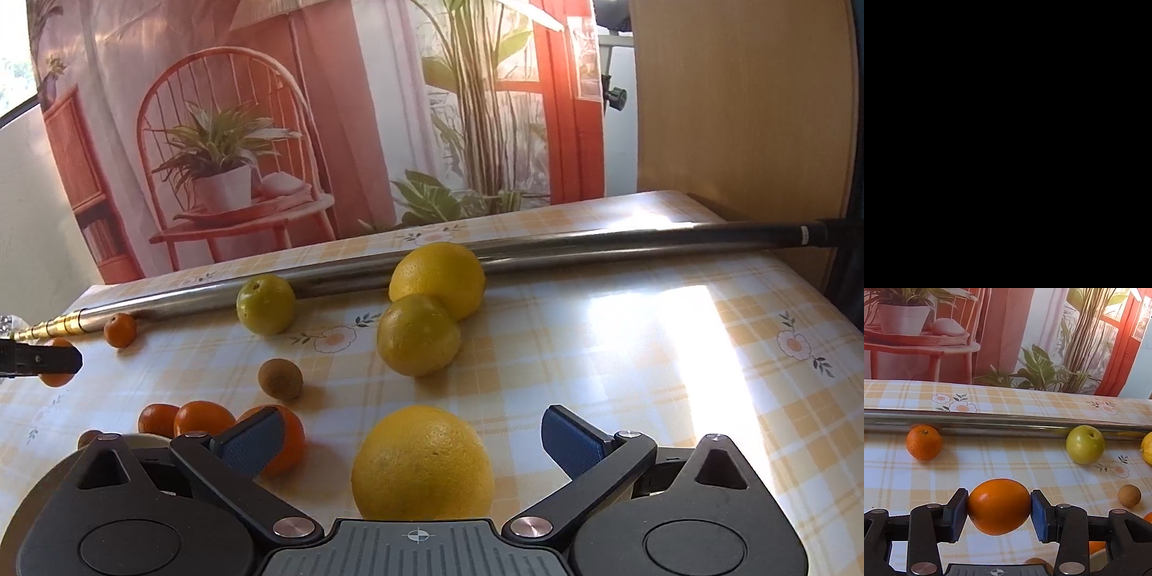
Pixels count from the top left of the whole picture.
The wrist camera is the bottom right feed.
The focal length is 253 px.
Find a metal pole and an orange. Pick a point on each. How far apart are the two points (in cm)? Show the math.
Metal pole: at (968, 423), depth ≈ 28.8 cm
Orange: at (999, 503), depth ≈ 12.4 cm
Gap in the image plane ≈ 5.9 cm
Depth gap = 28.8 - 12.4 = 16.4 cm
Straight-line distance = √(gap in the image plane² + depth gap²) = √(5.9² + 16.4²) = 17.4 cm
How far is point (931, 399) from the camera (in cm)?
35.1
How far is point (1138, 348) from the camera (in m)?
0.690
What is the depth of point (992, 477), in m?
0.259
